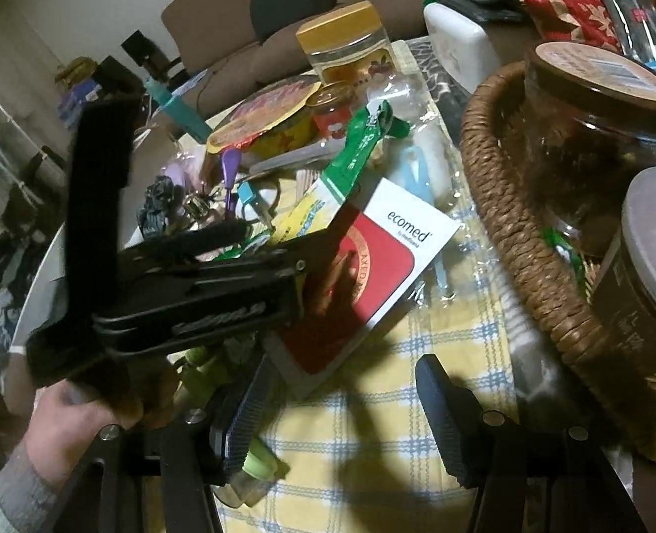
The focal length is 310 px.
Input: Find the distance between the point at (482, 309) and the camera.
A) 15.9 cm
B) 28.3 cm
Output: A) 15.9 cm
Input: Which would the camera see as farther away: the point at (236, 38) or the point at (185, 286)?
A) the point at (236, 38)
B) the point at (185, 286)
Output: A) the point at (236, 38)
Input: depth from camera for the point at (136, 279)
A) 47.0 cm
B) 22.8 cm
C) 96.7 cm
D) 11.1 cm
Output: D) 11.1 cm
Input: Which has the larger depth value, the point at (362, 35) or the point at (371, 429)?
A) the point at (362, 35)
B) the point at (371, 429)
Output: A) the point at (362, 35)
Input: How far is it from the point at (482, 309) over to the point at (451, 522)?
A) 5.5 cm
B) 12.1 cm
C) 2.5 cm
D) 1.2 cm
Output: B) 12.1 cm
